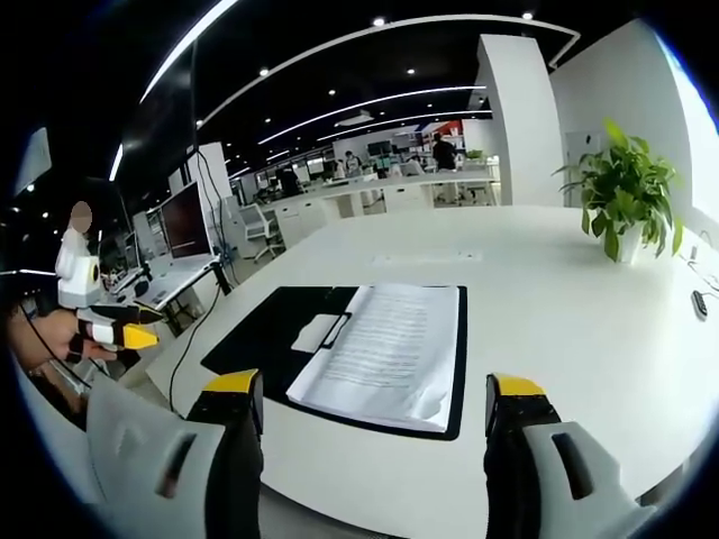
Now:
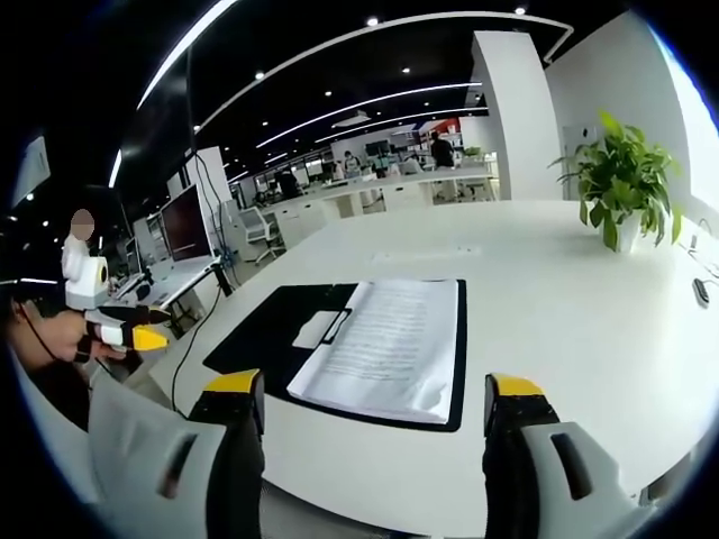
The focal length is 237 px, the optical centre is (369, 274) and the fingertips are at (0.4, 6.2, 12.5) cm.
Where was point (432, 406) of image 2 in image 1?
[432, 415]
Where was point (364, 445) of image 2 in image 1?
[364, 452]
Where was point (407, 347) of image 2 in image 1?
[407, 354]
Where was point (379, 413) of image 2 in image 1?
[378, 421]
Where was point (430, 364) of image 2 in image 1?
[431, 372]
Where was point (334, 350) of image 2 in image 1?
[333, 356]
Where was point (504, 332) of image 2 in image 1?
[504, 341]
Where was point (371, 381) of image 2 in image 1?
[371, 388]
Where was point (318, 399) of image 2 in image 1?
[317, 404]
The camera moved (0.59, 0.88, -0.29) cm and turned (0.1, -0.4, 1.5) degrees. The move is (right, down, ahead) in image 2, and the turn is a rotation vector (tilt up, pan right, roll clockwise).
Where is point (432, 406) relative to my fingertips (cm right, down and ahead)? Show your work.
In image 1: (432, 415)
Lens distortion: too large to triangulate
Depth: about 22.3 cm
Right of the camera: about 6.9 cm
Down from the camera: about 14.4 cm
From the fingertips = (right, down, depth) - fingertips = (6.9, 14.4, 22.3) - (0.4, 6.2, 12.5) = (6.5, 8.2, 9.8) cm
If I closed now, would that point be between the fingertips? no
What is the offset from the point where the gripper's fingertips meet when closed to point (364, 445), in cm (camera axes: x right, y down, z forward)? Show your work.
In image 1: (364, 452)
Lens distortion: too large to triangulate
Depth: about 20.9 cm
Right of the camera: about -0.5 cm
Down from the camera: about 18.5 cm
From the fingertips = (right, down, depth) - fingertips = (-0.5, 18.5, 20.9) - (0.4, 6.2, 12.5) = (-0.9, 12.3, 8.4) cm
If I closed now, would that point be between the fingertips? no
